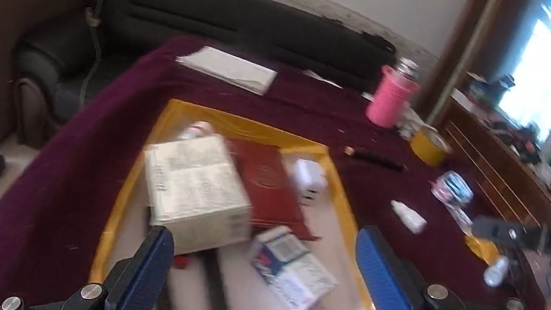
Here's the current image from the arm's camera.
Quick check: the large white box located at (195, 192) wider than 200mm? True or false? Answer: False.
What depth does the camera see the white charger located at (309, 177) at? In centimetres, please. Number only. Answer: 34.5
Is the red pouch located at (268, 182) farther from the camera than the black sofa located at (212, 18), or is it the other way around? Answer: black sofa
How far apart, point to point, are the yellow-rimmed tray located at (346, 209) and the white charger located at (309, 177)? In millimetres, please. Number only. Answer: 57
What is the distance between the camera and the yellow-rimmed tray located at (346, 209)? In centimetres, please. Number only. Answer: 32.0
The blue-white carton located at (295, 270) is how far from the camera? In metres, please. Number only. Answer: 0.231
